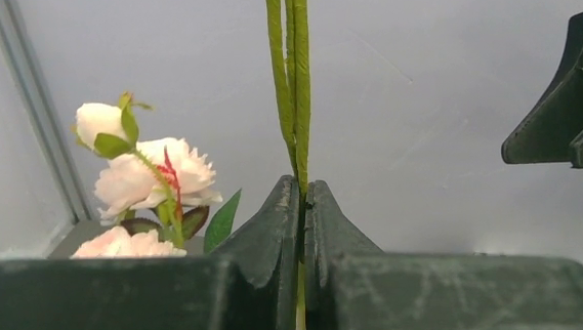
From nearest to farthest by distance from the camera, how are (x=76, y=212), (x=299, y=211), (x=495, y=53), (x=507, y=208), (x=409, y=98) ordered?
(x=299, y=211) < (x=495, y=53) < (x=409, y=98) < (x=507, y=208) < (x=76, y=212)

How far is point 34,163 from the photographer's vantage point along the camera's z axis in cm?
75.4

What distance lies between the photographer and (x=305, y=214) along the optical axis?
11.1 cm

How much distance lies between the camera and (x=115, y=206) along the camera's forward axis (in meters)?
0.26

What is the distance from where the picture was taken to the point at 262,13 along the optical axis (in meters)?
0.57

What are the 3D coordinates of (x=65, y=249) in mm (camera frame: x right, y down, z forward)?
(-388, 144, 782)

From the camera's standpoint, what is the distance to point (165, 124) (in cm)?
70.7

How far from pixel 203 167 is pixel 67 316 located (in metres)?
0.24

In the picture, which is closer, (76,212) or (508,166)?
(508,166)

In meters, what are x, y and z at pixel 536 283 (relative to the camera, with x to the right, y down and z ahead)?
(0.018, 0.009, 0.032)

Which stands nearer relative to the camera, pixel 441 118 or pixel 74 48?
pixel 441 118

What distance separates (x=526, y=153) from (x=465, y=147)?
0.37 metres

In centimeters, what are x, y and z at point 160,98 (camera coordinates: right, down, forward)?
(-20.1, -10.2, 68.1)

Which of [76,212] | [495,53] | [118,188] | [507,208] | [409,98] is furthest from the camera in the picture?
[76,212]

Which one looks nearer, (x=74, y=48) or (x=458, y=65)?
(x=458, y=65)

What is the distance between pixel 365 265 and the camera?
34mm

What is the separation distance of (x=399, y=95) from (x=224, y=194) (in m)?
0.34

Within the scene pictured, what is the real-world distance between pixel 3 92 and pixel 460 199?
71.0 centimetres

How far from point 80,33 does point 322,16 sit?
1.185 feet

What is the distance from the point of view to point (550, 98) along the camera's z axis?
267 mm

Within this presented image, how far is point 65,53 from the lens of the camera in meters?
0.67

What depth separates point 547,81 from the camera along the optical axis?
21.21 inches

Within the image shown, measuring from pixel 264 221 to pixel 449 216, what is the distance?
2.111ft
